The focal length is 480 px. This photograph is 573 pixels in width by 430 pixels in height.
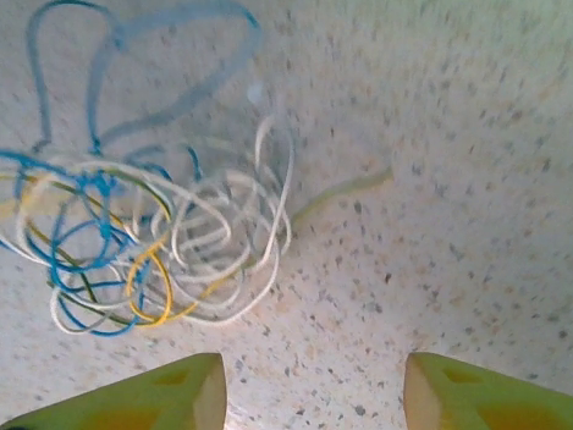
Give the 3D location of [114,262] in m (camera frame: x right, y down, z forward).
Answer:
(-0.078, 0.021, 0.221)

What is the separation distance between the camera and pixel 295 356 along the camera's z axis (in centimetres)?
18.5

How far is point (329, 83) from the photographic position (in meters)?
0.200

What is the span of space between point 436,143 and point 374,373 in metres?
0.088

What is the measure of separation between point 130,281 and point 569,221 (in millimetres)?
178

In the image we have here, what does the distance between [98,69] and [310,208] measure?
0.484ft

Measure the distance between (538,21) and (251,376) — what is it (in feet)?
0.571

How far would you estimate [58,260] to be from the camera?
0.241 m

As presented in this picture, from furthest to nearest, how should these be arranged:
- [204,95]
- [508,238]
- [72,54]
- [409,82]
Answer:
[72,54], [204,95], [409,82], [508,238]

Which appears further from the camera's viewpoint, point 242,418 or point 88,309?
point 88,309

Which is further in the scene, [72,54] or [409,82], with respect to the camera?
[72,54]

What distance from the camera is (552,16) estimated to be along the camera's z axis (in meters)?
0.169

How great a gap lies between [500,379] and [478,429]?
0.016 metres

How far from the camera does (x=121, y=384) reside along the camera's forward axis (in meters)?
0.080

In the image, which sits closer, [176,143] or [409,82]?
[409,82]

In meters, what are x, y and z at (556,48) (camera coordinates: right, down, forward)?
(0.098, -0.061, 0.167)

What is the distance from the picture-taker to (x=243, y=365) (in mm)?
192

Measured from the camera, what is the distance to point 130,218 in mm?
228

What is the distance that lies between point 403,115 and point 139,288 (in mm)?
137

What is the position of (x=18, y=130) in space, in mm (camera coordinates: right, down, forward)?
(-150, -48, 272)

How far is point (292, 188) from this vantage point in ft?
0.650

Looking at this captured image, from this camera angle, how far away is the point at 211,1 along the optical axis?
0.768 ft

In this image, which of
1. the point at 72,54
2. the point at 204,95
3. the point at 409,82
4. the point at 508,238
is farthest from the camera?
the point at 72,54
